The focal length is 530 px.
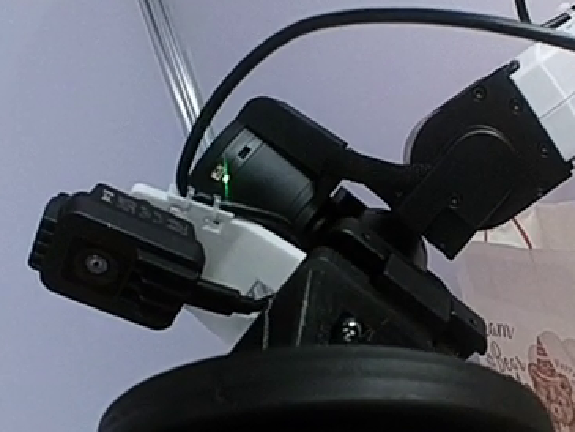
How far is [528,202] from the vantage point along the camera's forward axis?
0.703 ft

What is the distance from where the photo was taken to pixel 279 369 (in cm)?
6.2

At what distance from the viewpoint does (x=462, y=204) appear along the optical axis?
0.695ft

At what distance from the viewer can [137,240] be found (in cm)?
16.1

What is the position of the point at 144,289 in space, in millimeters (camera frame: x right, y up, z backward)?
(-47, -23, -170)

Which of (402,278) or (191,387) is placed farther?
(402,278)

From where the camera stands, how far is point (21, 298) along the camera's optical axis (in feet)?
1.89

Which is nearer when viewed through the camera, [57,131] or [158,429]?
[158,429]

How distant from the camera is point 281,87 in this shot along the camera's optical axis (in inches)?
29.08

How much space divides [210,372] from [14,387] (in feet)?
1.93

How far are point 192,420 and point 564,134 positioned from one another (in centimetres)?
20.5

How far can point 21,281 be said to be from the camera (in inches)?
22.82

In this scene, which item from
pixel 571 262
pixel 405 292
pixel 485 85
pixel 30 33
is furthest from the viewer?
pixel 30 33

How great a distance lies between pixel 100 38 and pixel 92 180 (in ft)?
0.74

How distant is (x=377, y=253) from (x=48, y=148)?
0.60 metres

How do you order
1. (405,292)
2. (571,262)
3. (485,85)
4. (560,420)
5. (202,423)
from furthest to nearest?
(560,420) → (571,262) → (485,85) → (405,292) → (202,423)

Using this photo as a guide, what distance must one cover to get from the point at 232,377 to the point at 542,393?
0.41 m

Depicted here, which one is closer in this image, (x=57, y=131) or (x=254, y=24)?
(x=57, y=131)

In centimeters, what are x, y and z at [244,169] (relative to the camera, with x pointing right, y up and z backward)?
(-1.9, 2.1, -24.1)

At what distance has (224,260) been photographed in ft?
0.60

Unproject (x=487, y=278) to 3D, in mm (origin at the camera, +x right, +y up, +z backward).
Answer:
(170, -51, -428)

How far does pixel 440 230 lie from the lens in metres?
0.22

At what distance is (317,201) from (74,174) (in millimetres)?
523
